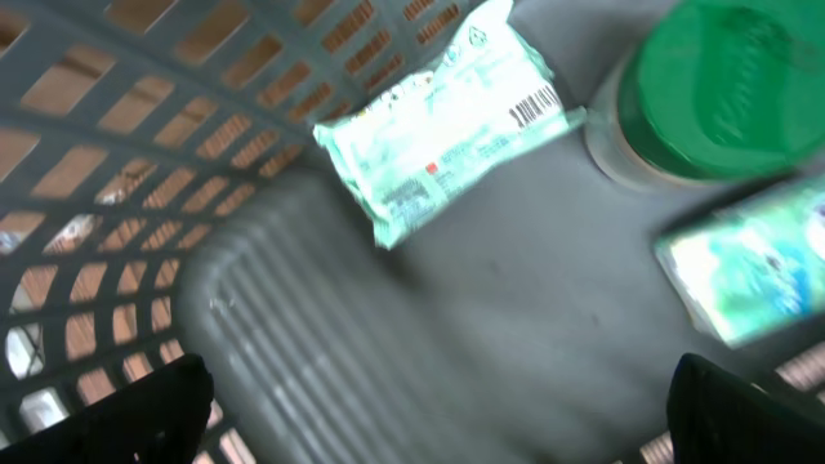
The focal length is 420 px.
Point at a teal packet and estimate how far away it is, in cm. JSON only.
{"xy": [756, 263], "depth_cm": 18.5}
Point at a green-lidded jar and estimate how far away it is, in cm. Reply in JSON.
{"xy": [722, 84], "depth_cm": 13.6}
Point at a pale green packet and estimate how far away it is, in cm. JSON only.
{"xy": [444, 123], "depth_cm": 21.1}
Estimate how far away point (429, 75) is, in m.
0.21
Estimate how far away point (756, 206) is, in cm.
18.8
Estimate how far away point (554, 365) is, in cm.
22.9
